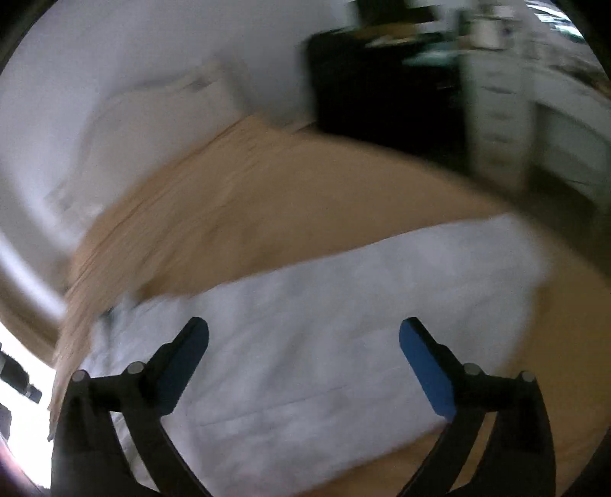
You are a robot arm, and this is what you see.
The distance from the camera to the spot at 345,388 is 19 centimetres.
Measured from the camera, the closer of the spot at 310,437 and the spot at 288,395 is the spot at 310,437.
The distance between the lens and the spot at 186,72 is 90 centimetres.
Along the camera's viewing axis, the spot at 314,399 is 19 centimetres out.
A straight line from the spot at 314,399 to the spot at 186,72 would be 150 centimetres long.
The depth of the spot at 194,126 is 110 centimetres.
